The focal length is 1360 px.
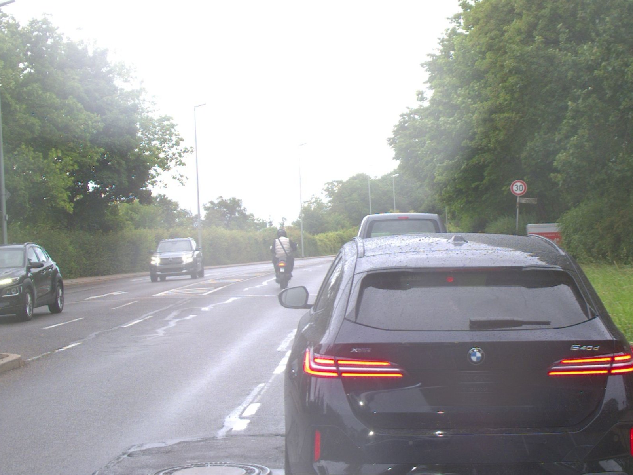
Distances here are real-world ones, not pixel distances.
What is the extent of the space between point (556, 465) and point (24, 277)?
2190 centimetres

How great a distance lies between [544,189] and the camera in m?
51.1

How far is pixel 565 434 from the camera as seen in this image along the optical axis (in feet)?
20.0

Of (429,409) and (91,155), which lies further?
(91,155)

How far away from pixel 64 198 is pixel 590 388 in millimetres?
56594

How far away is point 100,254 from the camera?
6454 cm

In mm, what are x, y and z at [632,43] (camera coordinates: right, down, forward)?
(5863, -3569, 25135)

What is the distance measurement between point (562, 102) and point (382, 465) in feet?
90.6

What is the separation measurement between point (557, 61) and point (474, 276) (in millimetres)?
24504

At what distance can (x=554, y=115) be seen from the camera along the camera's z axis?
106 feet

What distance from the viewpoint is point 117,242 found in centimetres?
6746

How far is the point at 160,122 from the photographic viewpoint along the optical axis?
70359 millimetres

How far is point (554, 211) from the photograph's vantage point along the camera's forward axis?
179ft

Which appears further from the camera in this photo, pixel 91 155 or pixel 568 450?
pixel 91 155

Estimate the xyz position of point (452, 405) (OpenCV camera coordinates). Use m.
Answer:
(0.61, 0.75, 6.11)

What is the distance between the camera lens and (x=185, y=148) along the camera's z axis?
72.8 meters

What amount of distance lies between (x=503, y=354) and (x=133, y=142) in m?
59.8

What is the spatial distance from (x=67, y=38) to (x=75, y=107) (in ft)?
9.92

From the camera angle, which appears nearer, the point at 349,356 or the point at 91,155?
the point at 349,356

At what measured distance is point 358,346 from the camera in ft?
20.2

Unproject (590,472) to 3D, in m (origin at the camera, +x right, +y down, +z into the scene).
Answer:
(1.25, 1.06, 6.19)
